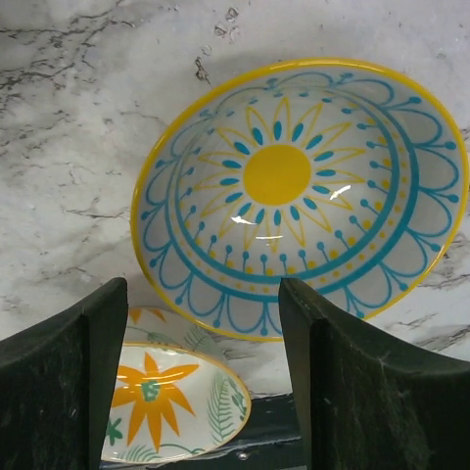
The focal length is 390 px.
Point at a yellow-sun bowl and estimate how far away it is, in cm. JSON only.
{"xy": [298, 187], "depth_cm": 18.4}
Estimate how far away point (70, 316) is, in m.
0.102
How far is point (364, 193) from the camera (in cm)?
17.7
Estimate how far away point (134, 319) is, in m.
0.197
